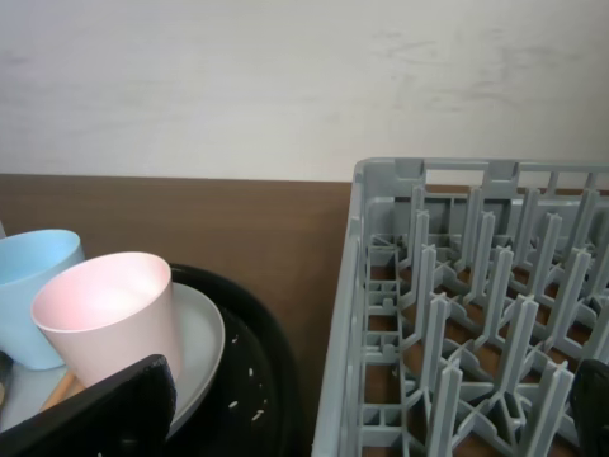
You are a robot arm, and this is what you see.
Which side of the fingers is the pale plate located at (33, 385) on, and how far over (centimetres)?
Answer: left 23.5
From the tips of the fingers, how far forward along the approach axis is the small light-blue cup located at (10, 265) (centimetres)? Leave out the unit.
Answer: 18.9
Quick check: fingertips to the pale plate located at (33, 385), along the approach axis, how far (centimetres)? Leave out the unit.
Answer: 14.1
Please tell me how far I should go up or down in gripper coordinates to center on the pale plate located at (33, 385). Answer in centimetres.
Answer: down 14.9
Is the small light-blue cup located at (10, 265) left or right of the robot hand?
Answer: left
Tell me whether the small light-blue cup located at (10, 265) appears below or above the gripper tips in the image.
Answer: Above
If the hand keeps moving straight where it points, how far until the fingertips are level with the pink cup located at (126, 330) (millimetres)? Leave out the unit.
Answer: 113
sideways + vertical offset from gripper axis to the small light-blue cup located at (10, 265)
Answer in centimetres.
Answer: left 26.5, then down 8.0
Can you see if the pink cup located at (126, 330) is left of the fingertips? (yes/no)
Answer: Yes
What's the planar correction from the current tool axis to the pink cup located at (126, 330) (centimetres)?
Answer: left 13.7, then down 7.8
